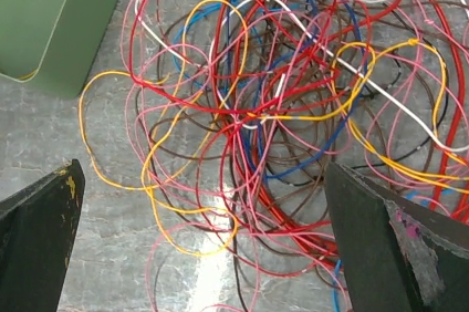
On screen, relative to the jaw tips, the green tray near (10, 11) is higher.
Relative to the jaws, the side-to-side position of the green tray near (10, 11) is 7.9 inches to the left.
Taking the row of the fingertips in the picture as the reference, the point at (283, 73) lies above it.
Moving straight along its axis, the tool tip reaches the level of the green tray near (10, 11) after 11.4 inches.
